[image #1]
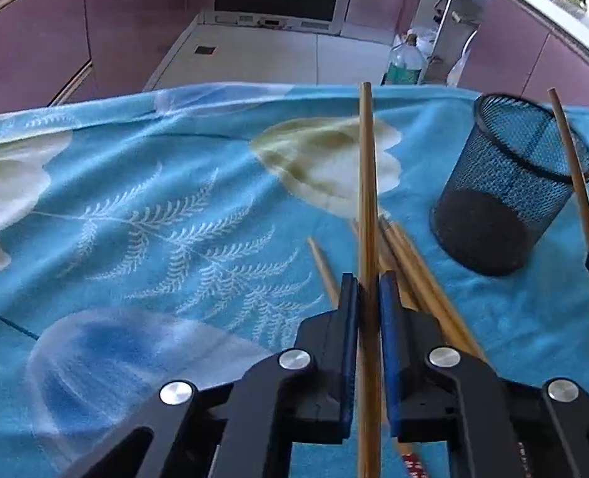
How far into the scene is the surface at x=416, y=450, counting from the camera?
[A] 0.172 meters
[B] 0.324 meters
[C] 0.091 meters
A
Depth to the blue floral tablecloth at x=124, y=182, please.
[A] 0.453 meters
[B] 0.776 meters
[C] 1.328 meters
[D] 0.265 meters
D
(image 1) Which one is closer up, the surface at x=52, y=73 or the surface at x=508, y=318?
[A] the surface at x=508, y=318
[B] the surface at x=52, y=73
A
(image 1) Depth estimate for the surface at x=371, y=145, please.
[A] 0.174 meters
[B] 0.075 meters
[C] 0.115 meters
A
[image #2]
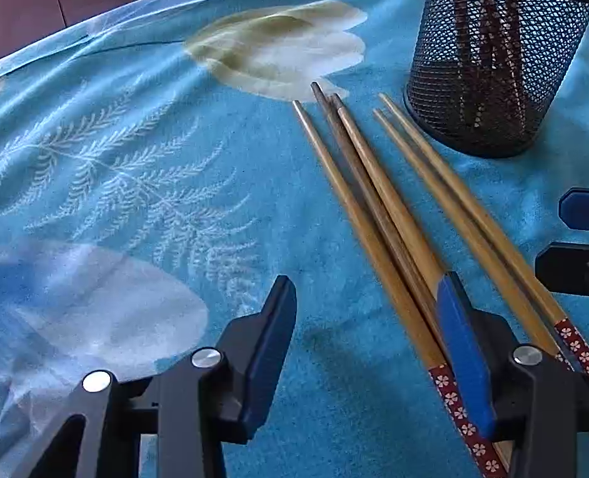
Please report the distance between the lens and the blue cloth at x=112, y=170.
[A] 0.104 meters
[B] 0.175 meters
B
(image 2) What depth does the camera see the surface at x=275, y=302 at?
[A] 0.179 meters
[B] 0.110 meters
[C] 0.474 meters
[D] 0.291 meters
B
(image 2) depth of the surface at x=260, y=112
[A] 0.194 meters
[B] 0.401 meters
A
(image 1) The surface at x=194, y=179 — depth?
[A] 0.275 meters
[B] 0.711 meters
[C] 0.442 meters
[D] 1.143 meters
A
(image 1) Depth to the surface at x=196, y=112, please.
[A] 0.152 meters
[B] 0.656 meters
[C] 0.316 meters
C
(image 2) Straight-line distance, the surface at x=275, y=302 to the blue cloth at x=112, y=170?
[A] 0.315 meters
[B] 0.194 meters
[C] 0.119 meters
C
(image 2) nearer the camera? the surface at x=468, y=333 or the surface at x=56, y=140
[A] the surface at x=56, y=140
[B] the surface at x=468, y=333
B
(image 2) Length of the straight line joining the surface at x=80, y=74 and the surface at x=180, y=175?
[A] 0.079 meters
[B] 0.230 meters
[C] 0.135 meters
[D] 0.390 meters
C
